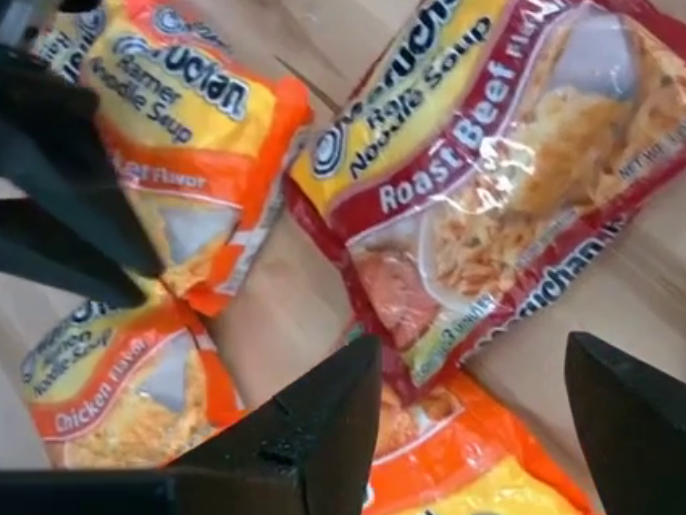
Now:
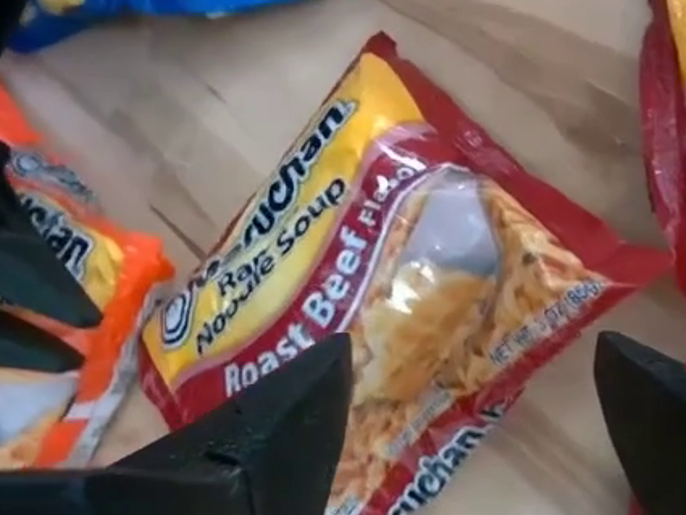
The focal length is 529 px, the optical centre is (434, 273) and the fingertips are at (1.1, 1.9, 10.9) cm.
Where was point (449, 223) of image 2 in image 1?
[592, 53]
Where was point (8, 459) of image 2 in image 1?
[187, 275]
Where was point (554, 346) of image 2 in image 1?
[679, 163]
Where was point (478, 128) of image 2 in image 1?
out of view
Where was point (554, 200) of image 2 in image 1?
out of view
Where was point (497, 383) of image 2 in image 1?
[622, 199]
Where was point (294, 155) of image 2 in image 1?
[434, 0]
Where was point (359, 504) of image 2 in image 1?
[493, 301]
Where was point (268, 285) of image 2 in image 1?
[418, 115]
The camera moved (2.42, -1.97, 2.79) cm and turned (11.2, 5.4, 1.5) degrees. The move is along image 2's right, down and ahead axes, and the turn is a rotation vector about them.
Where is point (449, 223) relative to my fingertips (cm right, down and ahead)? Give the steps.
Same point in image 1: (592, 53)
Lens distortion: small
Corrected for the turn = (592, 53) rotated by (-11.2, -5.4, -1.5) degrees = (527, 167)
Parallax in x = 527 - 449 = 78 px
Pixels from centre = 527 - 434 = 93 px
Depth = (focal length * move right - pixels from centre * move ahead) / parallax = (529 * 2.42 - 93 * 2.79) / 78 = (1280.18 - 259.47) / 78 = 1020.71 / 78 = 13.1 cm
Right of the camera = (x - centre x) * depth / focal length = (449 - 434) * 13.1 / 529 = 0.4 cm
Down from the camera = (y - centre y) * depth / focal length = (223 - 273) * 13.1 / 529 = -1.2 cm
From the fingertips = (right, down, depth) - fingertips = (0.4, -1.2, 13.1) - (1.1, 1.9, 10.9) = (-0.7, -3.1, 2.2) cm
Is that point where the fingertips would close? no
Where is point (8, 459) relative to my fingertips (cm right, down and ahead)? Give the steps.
Same point in image 1: (187, 275)
Lens distortion: small
Corrected for the turn = (187, 275) rotated by (-11.2, -5.4, -1.5) degrees = (118, 390)
Parallax in x = 118 - 8 = 110 px
Pixels from centre = 118 - 434 = -316 px
Depth = (focal length * move right - pixels from centre * move ahead) / parallax = (529 * 2.42 - (-316) * 2.79) / 110 = (1280.18 - (-881.64)) / 110 = 2161.82 / 110 = 19.7 cm
Right of the camera ~ -16.1 cm
Down from the camera ~ 7.0 cm
From the fingertips = (right, down, depth) - fingertips = (-16.1, 7.0, 19.7) - (1.1, 1.9, 10.9) = (-17.2, 5.1, 8.8) cm
Is that point where the fingertips would close? no
